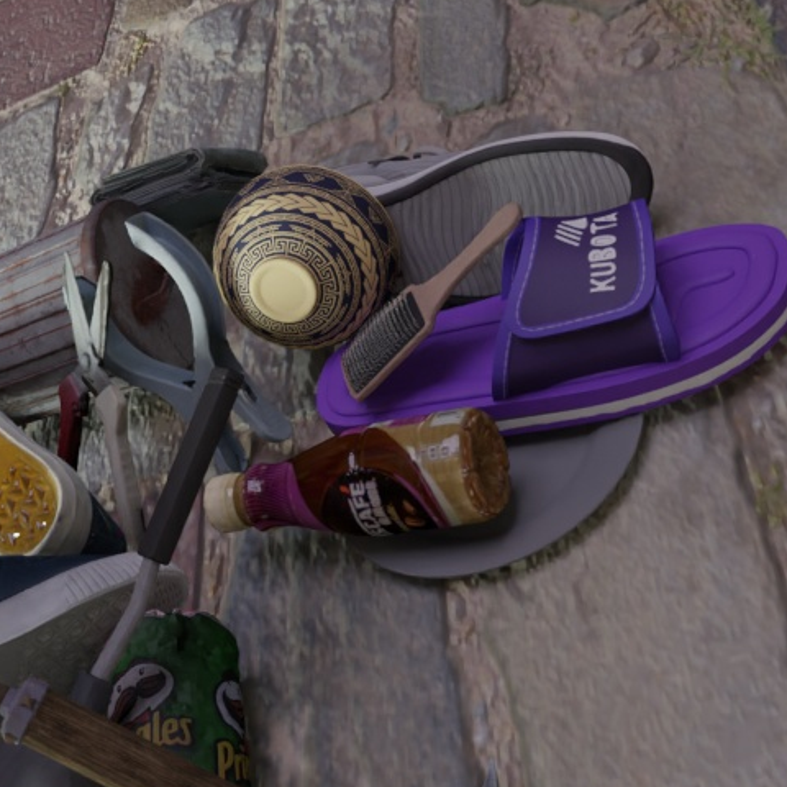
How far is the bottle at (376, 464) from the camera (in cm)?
80.2
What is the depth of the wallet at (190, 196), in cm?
110.6
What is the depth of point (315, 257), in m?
0.862
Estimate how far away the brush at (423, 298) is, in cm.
81.6
